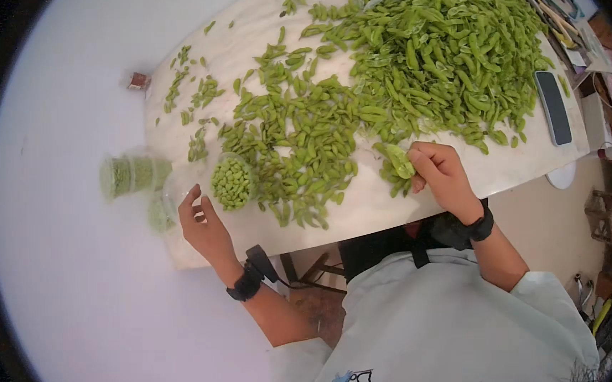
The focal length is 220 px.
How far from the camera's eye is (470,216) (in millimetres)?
219

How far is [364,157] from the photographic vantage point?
1.179 ft

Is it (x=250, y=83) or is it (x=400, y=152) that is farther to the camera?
(x=250, y=83)

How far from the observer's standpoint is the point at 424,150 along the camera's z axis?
22.7 centimetres

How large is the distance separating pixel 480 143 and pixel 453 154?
0.141m

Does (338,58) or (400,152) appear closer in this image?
(400,152)

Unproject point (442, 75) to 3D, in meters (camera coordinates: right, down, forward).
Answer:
(0.203, -0.180, 0.252)

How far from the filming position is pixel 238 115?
430 mm

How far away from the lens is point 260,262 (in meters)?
0.354

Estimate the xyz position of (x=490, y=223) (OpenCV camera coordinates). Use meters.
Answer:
(0.242, 0.042, 0.211)

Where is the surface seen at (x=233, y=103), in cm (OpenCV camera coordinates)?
(-16.2, -19.1, 43.7)

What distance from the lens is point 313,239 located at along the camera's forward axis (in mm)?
389

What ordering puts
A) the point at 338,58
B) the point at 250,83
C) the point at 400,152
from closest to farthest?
the point at 400,152 → the point at 338,58 → the point at 250,83

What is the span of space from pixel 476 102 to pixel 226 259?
47.2cm

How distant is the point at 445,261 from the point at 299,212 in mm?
311

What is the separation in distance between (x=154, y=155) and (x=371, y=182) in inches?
23.87

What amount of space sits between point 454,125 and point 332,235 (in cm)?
28.2

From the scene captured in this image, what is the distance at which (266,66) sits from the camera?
0.395 m

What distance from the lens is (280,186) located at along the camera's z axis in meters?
0.397

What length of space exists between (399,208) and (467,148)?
0.526 ft

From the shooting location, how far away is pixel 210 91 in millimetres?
458

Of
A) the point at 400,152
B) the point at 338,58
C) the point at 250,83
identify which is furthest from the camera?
the point at 250,83
